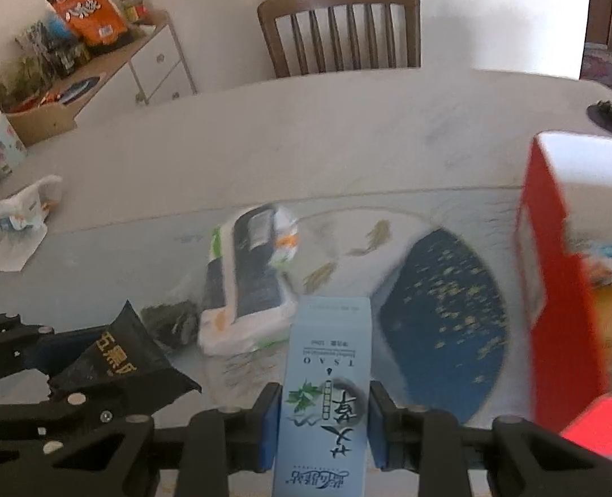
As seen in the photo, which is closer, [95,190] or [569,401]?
[569,401]

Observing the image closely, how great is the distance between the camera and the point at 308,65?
47.90 inches

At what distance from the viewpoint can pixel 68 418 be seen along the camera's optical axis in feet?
0.358

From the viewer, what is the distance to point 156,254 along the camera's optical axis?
424 millimetres

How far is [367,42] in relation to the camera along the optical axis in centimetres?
114.3

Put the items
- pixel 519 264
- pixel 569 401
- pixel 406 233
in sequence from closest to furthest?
1. pixel 569 401
2. pixel 519 264
3. pixel 406 233

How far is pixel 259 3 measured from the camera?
110.7 cm

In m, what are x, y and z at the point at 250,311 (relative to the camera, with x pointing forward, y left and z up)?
(0.291, 0.039, -0.044)

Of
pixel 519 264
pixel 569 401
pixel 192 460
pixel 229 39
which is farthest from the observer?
pixel 229 39

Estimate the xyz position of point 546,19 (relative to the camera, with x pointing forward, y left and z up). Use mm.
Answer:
(1001, -714, 727)

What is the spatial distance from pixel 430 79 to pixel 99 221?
0.496 meters

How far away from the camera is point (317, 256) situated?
37.7 centimetres

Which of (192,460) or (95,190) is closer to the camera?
(192,460)

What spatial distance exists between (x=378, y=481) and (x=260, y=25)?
1176 millimetres

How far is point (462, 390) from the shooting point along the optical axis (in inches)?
10.56

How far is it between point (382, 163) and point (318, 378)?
362mm

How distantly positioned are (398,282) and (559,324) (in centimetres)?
14.7

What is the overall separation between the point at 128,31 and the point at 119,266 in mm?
897

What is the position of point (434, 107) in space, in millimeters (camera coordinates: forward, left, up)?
(516, -166, 189)

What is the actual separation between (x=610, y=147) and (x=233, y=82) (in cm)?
124.5

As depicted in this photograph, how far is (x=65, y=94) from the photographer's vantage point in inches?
32.64

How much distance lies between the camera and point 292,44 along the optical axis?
1166mm
